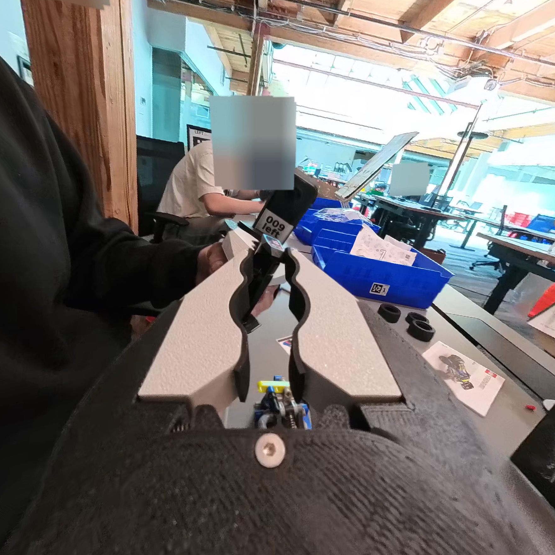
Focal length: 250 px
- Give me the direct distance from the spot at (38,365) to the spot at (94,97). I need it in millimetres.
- 704 mm or so.
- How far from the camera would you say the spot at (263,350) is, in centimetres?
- Depth: 38.1 cm.
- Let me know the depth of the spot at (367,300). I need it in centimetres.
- 62.0 cm, roughly.
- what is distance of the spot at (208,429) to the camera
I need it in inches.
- Looks like 2.2 in.
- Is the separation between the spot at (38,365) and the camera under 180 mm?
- No.
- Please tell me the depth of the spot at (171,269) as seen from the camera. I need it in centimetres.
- The camera is 34.5 cm from the spot at (171,269).
